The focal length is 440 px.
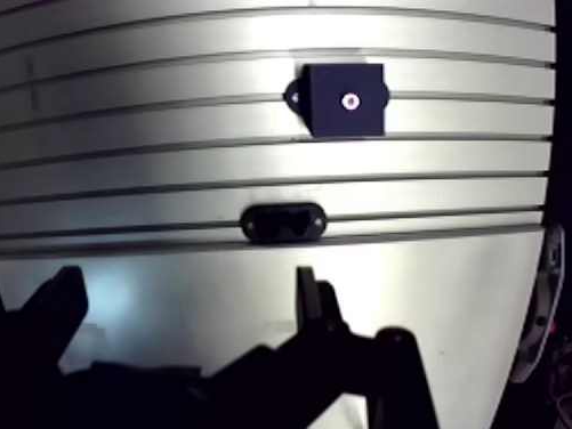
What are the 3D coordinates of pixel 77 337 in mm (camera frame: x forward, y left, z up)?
(567, 303, -178)

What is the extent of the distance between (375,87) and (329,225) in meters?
0.191

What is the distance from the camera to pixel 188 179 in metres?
0.511

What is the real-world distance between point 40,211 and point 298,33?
0.395 metres

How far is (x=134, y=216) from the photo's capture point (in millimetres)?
523

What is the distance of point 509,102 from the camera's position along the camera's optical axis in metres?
0.497

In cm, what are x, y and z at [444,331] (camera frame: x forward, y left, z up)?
(59.1, -23.2, -16.8)

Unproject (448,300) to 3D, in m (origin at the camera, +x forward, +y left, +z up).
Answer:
(0.573, -0.227, -0.119)

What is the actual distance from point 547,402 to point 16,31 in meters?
2.406

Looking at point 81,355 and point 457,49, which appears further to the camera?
point 81,355

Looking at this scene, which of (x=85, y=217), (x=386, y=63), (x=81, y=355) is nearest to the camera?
(x=386, y=63)

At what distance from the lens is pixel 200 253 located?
0.532 m

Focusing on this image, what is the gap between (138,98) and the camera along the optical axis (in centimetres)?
47.4

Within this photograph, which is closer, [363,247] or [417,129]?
[417,129]

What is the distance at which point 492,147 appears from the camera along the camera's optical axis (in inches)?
20.27

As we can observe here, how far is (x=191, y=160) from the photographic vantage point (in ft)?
1.650

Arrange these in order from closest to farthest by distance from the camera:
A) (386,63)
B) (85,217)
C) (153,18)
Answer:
(153,18), (386,63), (85,217)

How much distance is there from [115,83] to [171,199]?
6.13 inches

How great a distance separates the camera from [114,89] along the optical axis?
468 millimetres

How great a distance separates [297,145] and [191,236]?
17.2cm

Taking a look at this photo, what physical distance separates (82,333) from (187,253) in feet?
0.699

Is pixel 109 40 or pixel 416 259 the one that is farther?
pixel 416 259

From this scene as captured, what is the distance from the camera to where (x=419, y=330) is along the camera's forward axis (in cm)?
58.7
